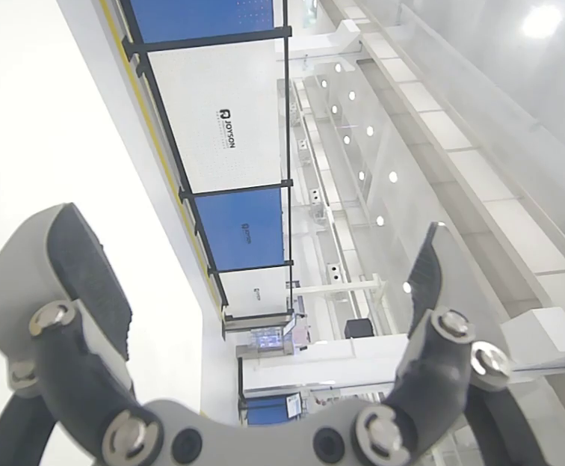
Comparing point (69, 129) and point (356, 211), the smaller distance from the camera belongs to point (69, 129).
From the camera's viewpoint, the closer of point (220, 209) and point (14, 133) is point (14, 133).
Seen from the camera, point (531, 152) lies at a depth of 335 cm.
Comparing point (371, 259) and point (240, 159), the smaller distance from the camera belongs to point (240, 159).
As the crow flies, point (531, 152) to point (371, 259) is 247 cm.
